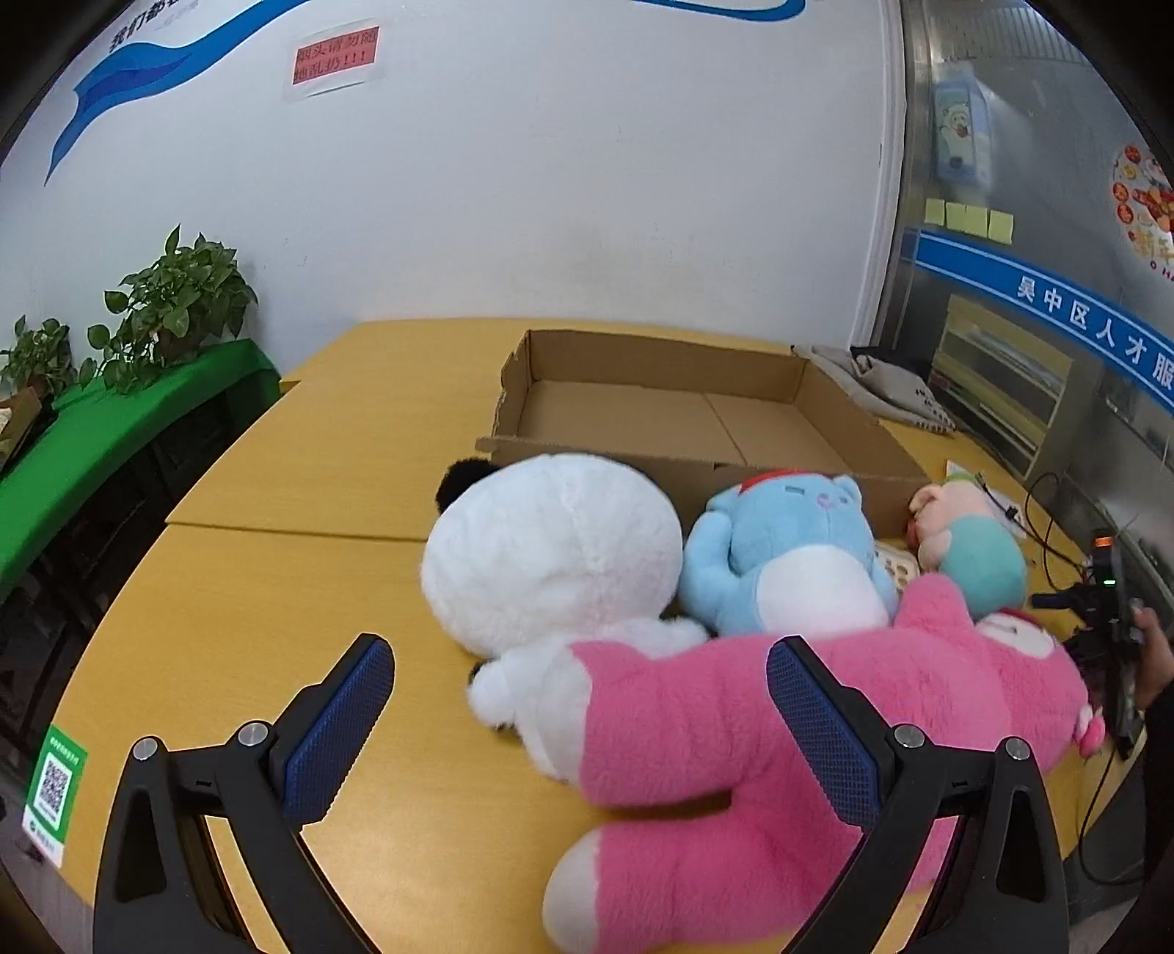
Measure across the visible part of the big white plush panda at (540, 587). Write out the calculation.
Real size: about 14.5 cm
Edges: (471, 651), (653, 484)
Apparent size = sqrt((653 - 471)^2 + (651 - 484)^2) = 247 px
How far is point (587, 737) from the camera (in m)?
0.17
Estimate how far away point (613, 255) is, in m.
0.94
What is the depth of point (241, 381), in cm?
101.9
